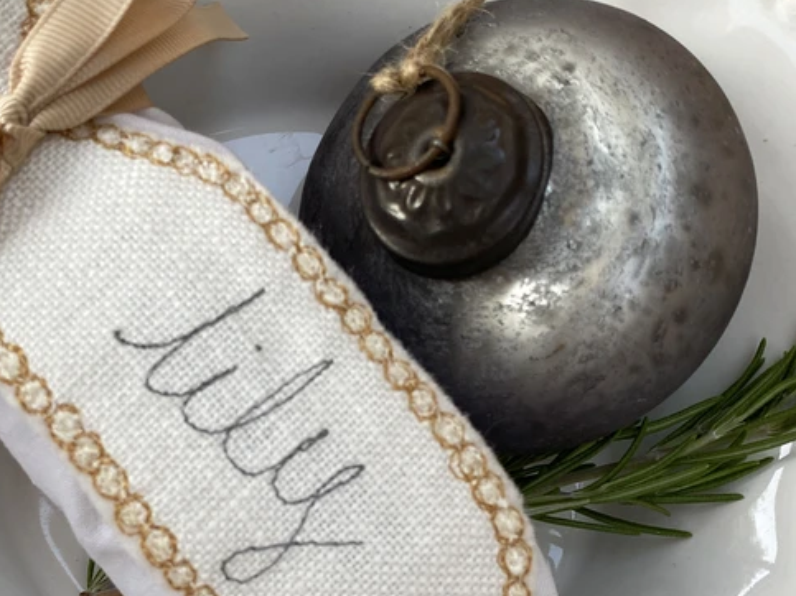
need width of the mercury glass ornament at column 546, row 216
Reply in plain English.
From the image, the width of the mercury glass ornament at column 546, row 216 is estimated at 77 mm.
